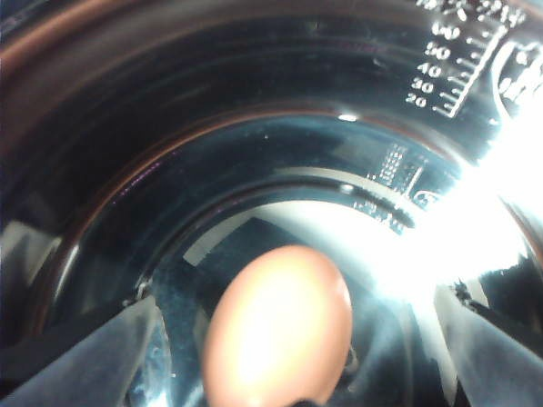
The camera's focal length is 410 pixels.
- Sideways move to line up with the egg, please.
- left 5mm
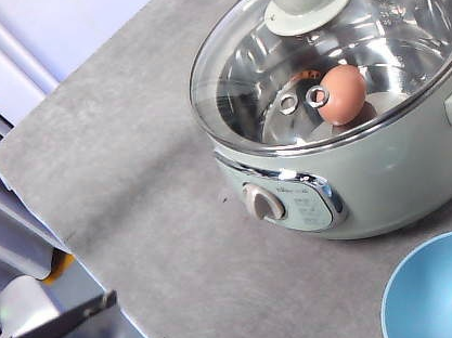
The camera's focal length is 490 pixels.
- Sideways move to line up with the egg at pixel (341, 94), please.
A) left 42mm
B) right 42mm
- B
